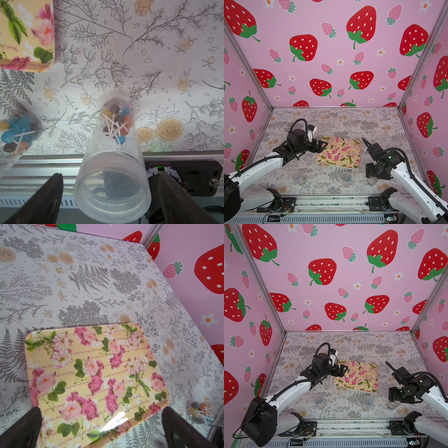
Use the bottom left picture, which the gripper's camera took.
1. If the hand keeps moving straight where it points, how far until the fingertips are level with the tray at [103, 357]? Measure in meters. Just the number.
0.171
